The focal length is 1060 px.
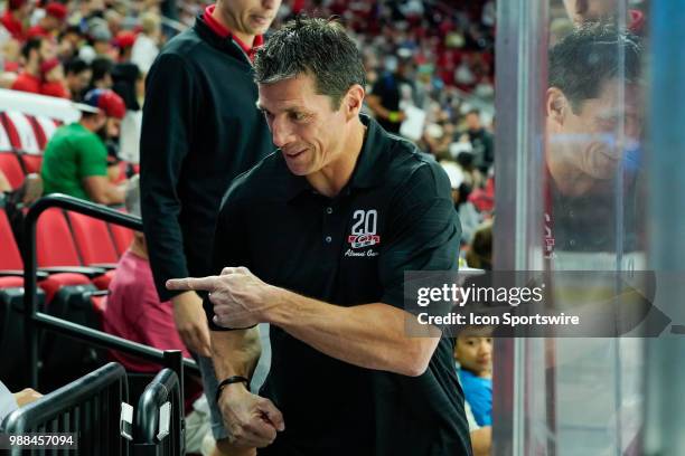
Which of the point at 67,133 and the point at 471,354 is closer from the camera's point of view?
the point at 471,354

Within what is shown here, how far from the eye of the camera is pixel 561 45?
1688 mm

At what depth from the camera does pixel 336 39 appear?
204 centimetres

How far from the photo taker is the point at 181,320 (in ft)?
8.88

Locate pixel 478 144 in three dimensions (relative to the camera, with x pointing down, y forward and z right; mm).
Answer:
(-1150, 14648, 1876)

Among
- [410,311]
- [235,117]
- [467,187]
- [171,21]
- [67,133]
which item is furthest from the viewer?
[171,21]

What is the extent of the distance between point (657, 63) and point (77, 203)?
10.3 feet

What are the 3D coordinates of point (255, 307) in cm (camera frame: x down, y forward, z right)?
(15, 193, -16)

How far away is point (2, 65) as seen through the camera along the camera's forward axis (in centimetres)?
978

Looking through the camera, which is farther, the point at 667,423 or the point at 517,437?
the point at 517,437

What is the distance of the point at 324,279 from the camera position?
207 cm

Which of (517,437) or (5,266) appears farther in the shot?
(5,266)

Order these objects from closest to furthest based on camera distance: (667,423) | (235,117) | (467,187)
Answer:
1. (667,423)
2. (235,117)
3. (467,187)

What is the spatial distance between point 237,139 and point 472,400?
131 cm

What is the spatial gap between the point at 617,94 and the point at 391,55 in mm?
18648

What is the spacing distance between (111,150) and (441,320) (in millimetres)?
6282

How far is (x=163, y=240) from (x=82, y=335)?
1.06 meters

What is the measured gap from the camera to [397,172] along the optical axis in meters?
2.06

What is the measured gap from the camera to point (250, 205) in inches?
85.3

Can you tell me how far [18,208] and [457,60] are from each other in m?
18.2

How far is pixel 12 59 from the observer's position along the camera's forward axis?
984 cm

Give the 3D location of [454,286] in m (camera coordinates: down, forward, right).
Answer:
(0.11, 1.99, 0.21)

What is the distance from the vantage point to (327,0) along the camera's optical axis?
2103 centimetres
